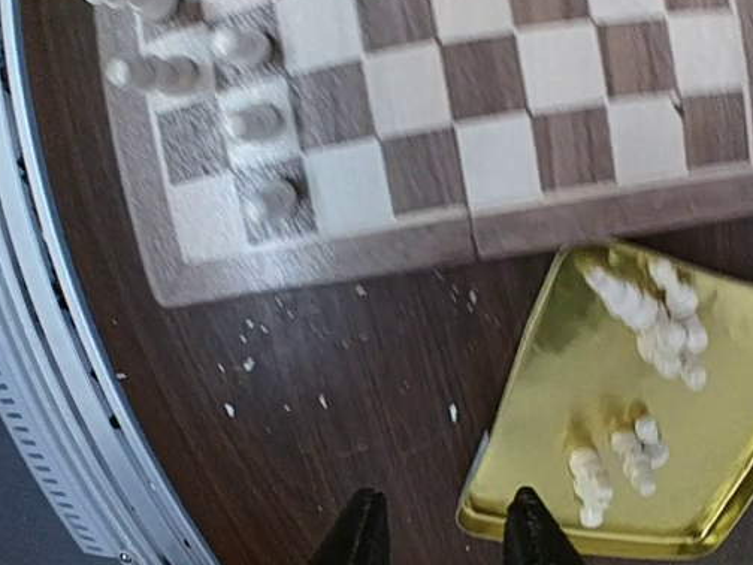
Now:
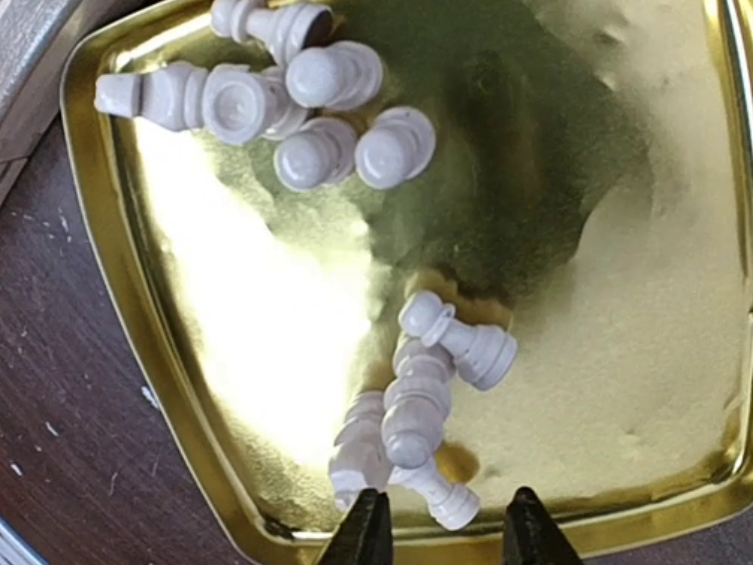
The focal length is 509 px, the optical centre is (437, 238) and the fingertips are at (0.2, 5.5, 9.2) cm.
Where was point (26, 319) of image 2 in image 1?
[375, 329]
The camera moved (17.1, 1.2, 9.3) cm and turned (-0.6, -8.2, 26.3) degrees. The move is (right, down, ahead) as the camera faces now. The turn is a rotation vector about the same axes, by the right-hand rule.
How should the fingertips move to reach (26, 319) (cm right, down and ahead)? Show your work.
Match in image 1: (375, 329)
Lens distortion: too large to triangulate
Depth by eye ≈ 13.7 cm
Right of the camera ≈ -14.6 cm
Down from the camera ≈ 2.9 cm
From the fingertips = (right, down, depth) − fingertips = (-14.6, 2.9, 13.7) − (0.2, 5.5, 9.2) = (-14.8, -2.6, 4.5) cm
Is that point where the fingertips would close? no
